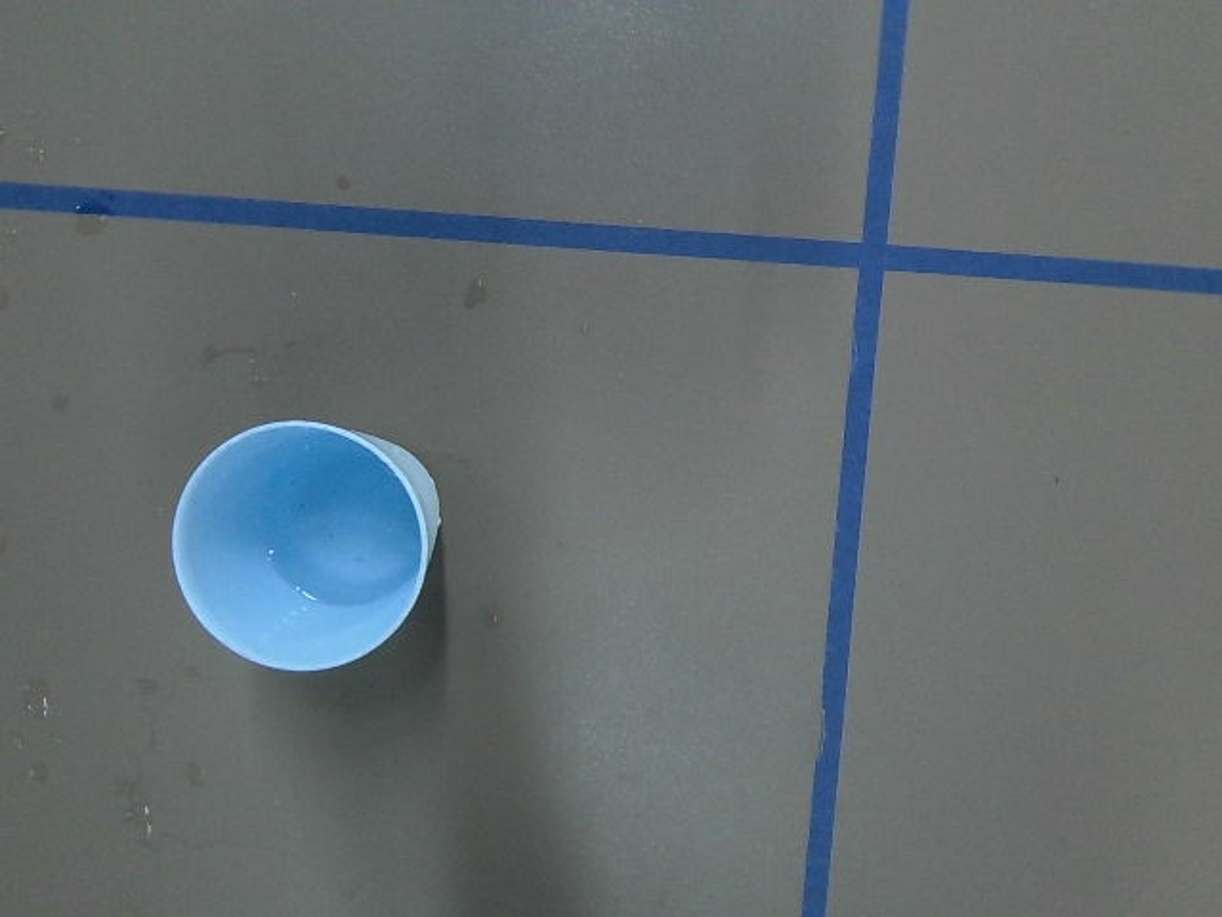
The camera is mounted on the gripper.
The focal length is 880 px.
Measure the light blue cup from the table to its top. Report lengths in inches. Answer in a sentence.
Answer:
It stands 3.1 inches high.
